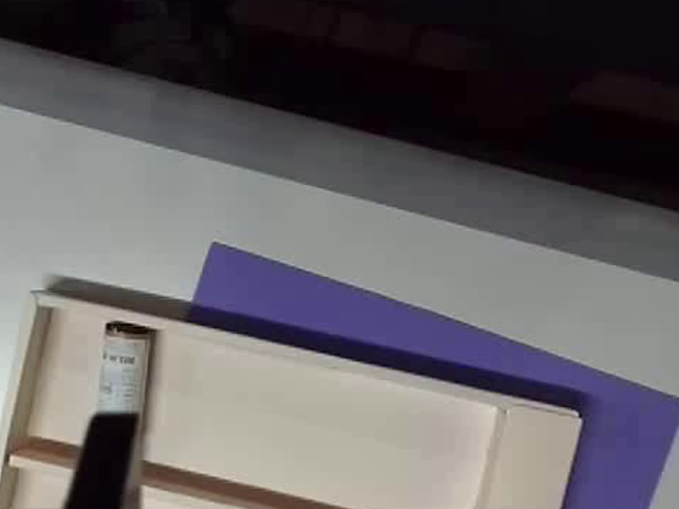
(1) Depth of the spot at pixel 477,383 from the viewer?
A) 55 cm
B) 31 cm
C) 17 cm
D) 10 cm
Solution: A
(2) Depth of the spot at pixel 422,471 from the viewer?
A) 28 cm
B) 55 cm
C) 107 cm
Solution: B
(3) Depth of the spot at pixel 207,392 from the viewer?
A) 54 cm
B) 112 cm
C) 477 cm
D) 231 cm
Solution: A
